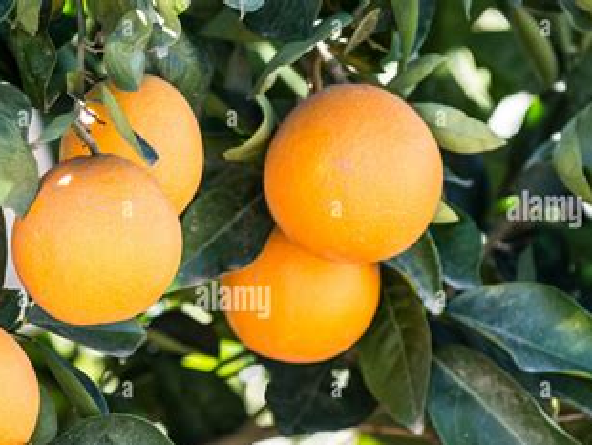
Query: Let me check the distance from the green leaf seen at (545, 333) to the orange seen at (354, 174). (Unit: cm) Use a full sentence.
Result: In the real scene, the green leaf seen at (545, 333) and the orange seen at (354, 174) are separated by 14.0 cm, point to point.
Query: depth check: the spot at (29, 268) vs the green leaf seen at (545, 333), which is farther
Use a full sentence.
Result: Given the spot at (29, 268) and the green leaf seen at (545, 333), the farther one from the lens is the green leaf seen at (545, 333).
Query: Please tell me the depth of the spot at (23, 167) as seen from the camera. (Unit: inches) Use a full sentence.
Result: The spot at (23, 167) lies at roughly 35.5 in from the camera.
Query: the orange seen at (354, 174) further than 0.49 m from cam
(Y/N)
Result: Y
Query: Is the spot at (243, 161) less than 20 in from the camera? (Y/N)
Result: N
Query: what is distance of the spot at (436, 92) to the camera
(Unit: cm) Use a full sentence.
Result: Looking through the camera, the spot at (436, 92) is about 117.3 cm away.
